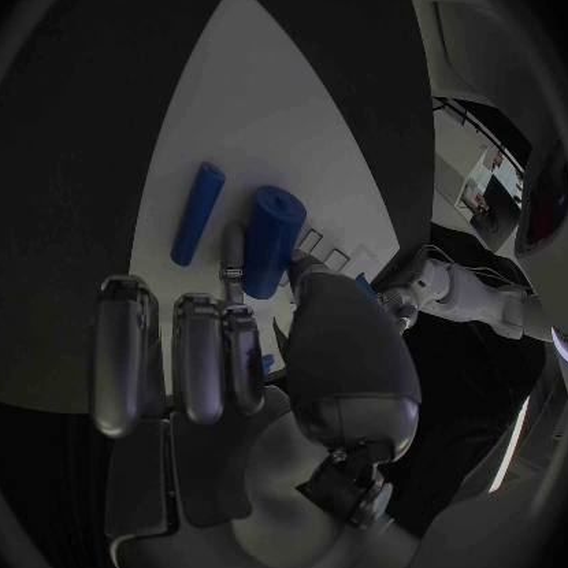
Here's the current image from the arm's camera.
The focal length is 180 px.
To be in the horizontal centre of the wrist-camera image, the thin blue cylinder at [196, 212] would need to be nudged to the right.
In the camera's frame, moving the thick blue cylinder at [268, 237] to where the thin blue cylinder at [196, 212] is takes 3.8cm to the left, 0.8cm up and 1.8cm back.
